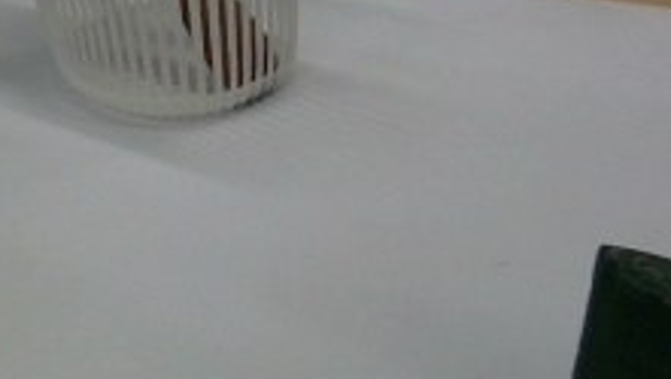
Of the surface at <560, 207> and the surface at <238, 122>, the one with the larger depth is the surface at <238, 122>.
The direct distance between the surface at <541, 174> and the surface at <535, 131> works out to 3.0 centimetres.
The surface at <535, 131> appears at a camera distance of 29.2 centimetres.
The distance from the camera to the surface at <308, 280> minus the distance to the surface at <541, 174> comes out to -5.0 centimetres.
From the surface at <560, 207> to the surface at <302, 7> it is 21.1 centimetres.
